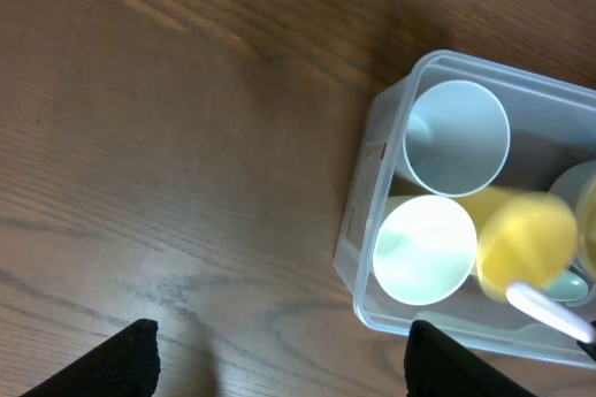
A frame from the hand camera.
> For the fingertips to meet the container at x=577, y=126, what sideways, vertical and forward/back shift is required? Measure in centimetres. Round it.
24 cm right, 0 cm up and 23 cm forward, gripper frame.
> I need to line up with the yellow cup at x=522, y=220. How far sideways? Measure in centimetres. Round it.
My estimate is 18 cm right.
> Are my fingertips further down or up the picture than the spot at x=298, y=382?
In the picture, the fingertips appear further up.
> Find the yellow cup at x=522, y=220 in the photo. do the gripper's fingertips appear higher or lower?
In the photo, the gripper's fingertips appear lower than the yellow cup at x=522, y=220.
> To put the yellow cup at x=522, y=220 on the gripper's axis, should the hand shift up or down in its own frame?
In gripper coordinates, pointing straight at the yellow cup at x=522, y=220 requires the gripper to move down.
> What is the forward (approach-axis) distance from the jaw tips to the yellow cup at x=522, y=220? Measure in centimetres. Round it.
Approximately 17 cm.
